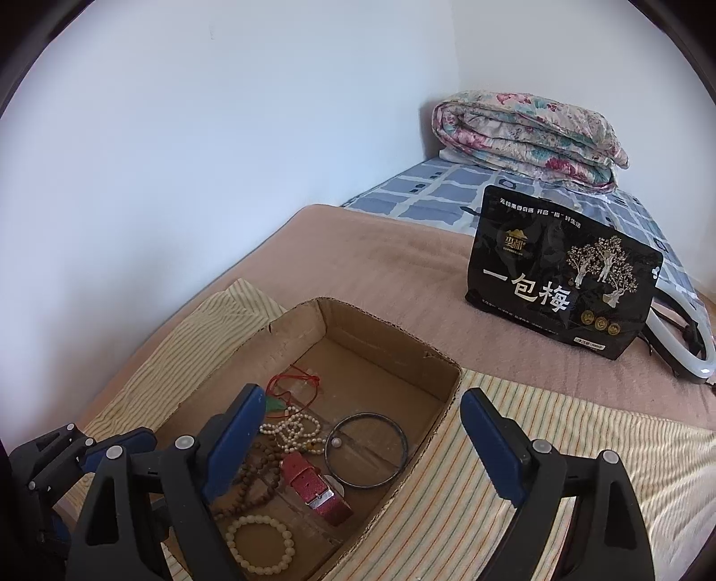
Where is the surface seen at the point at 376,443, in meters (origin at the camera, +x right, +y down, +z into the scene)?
(0.015, 0.114, 0.219)

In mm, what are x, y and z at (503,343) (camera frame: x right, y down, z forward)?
(165, 36, 285)

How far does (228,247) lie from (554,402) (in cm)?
54.1

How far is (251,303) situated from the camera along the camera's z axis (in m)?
0.375

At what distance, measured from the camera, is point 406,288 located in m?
0.371

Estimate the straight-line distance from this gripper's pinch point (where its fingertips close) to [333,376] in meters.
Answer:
0.150

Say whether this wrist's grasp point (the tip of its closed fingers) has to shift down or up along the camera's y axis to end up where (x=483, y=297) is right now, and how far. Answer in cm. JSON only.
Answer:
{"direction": "up", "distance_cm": 5.3}

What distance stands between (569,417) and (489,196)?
0.819ft

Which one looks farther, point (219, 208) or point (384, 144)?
point (384, 144)

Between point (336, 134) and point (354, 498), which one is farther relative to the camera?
point (336, 134)

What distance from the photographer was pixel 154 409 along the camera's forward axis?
0.849ft

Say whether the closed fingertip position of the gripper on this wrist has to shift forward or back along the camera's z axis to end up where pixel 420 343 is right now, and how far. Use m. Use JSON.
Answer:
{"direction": "forward", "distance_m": 0.092}

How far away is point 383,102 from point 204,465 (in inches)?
34.71

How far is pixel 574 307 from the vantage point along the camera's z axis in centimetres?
24.3

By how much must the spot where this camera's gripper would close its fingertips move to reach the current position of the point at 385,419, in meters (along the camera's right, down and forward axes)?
(0.022, 0.061, 0.105)

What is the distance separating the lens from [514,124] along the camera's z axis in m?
0.673

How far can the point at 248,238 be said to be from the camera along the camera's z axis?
0.488 metres

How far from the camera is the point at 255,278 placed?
422mm

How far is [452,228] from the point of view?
0.494 meters

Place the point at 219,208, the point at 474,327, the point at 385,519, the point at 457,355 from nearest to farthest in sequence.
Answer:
the point at 385,519, the point at 457,355, the point at 474,327, the point at 219,208

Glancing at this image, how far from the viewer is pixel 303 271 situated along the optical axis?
0.422 m

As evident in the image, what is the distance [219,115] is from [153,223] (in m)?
0.206

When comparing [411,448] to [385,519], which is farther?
[411,448]

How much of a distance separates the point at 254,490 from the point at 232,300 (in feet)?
0.907

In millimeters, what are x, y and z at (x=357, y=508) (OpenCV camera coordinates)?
(-1, 158, 179)

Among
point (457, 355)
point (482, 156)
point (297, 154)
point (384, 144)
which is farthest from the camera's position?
point (482, 156)

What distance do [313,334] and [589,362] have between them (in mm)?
335
